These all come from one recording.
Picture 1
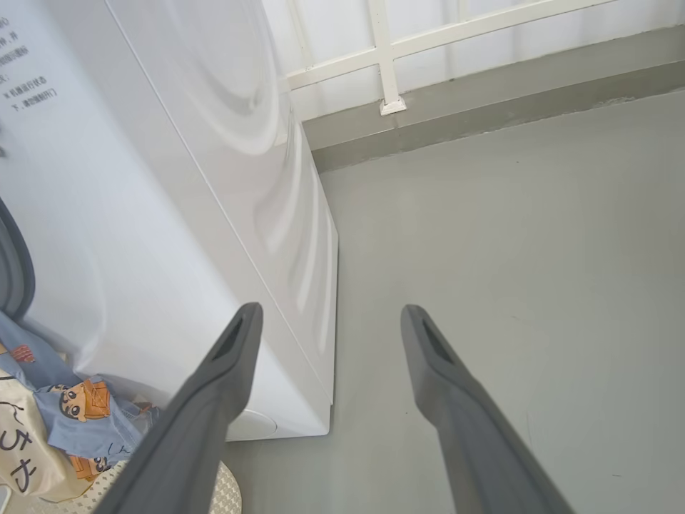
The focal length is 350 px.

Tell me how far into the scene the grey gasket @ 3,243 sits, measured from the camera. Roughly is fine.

9 in

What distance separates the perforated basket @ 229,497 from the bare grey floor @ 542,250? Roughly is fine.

22 in

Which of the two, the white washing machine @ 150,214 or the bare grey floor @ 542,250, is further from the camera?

the bare grey floor

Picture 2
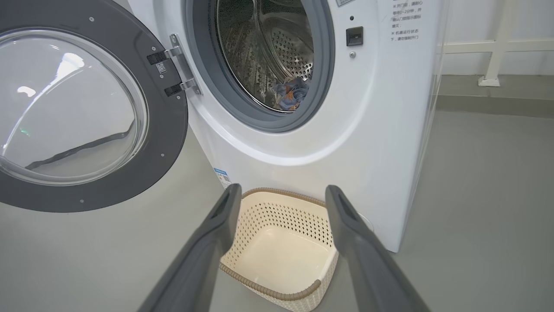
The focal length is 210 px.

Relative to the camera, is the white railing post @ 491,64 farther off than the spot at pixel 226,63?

yes

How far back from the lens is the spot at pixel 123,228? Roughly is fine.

30 in

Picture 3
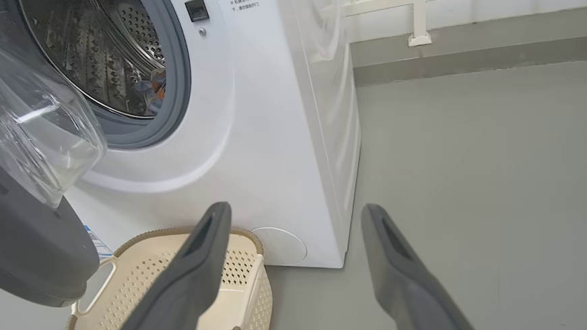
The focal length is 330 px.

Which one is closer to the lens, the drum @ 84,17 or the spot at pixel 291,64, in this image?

the spot at pixel 291,64

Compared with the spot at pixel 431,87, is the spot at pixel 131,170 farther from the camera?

no

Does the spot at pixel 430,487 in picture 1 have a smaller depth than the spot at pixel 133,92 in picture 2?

yes

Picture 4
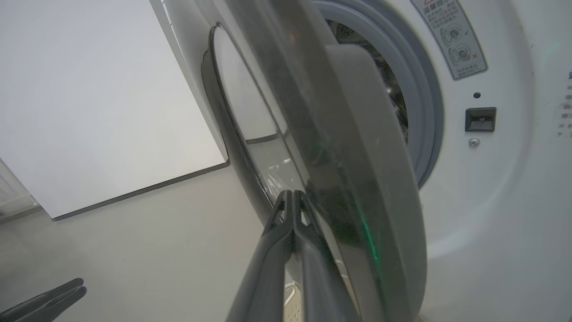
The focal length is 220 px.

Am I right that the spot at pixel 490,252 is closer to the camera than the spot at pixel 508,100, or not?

no

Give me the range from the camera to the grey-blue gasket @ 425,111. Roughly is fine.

8 in

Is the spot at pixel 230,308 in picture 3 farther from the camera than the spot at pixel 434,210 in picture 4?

yes

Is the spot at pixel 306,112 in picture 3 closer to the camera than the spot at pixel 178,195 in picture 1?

no

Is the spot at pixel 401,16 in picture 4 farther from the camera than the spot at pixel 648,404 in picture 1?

no

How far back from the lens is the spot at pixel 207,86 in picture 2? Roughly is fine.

20 in

